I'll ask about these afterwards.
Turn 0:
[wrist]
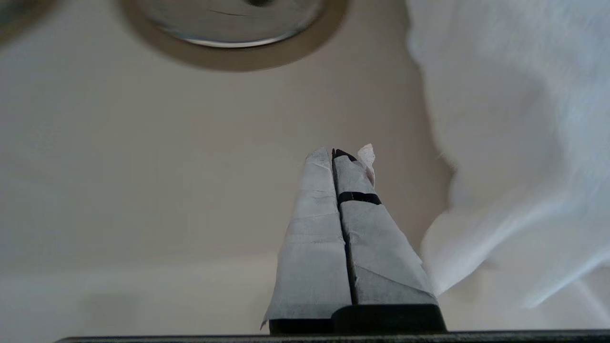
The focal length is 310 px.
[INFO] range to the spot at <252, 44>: 364 millimetres
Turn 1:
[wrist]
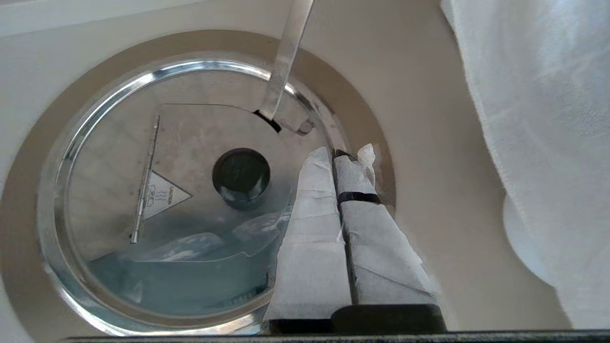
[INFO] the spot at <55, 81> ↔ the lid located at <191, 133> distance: 130 millimetres
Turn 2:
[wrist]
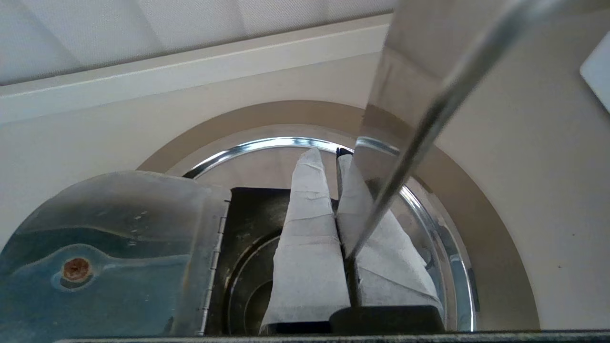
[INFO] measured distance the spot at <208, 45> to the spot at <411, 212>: 229 millimetres
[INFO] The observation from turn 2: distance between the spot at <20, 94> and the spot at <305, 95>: 244 millimetres
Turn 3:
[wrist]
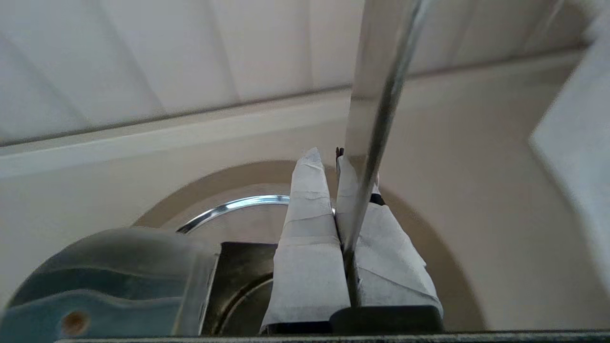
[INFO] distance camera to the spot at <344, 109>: 317 millimetres
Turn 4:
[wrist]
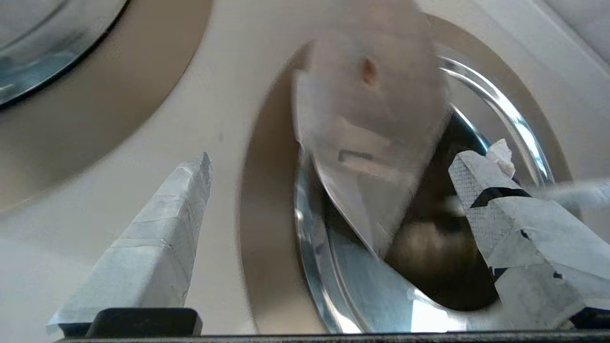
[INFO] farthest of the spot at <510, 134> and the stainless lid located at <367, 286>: The spot at <510, 134>
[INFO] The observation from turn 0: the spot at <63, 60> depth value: 332 millimetres
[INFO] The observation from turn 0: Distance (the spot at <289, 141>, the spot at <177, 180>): 119 millimetres
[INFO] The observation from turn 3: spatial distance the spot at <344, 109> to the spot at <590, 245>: 246 millimetres
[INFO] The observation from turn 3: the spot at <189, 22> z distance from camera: 246 millimetres
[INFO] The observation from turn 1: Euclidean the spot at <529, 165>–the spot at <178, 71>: 288 millimetres
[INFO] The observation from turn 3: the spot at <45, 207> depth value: 278 millimetres
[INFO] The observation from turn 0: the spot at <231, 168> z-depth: 308 millimetres
